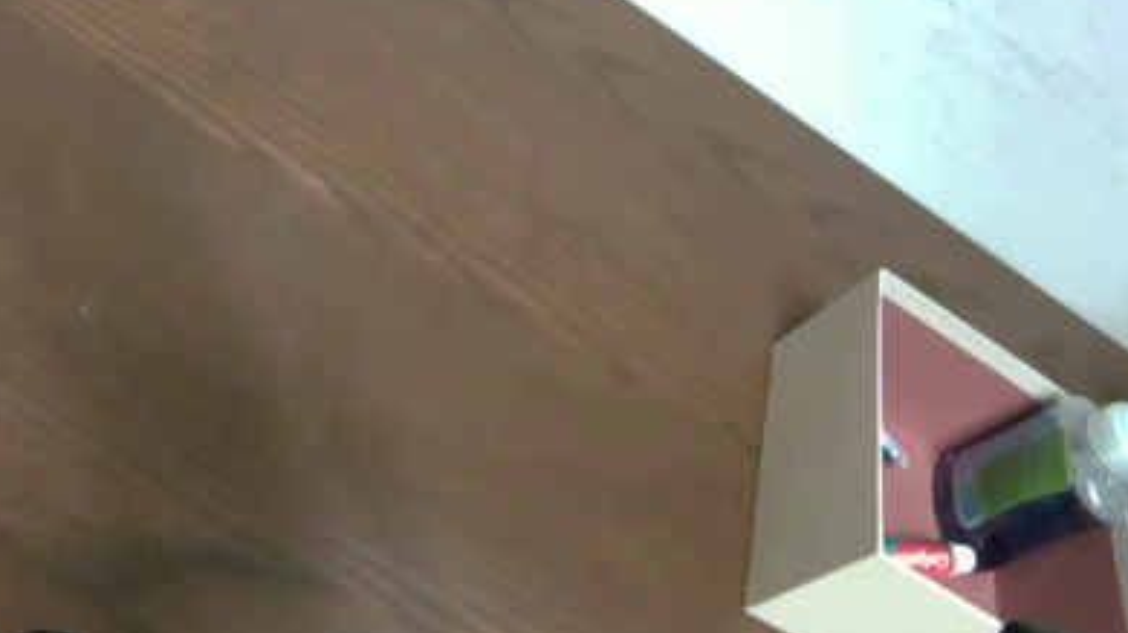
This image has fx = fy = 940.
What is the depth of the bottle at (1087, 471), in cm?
50.6
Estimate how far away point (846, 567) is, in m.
0.425
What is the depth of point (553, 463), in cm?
46.6
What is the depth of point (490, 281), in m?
0.505
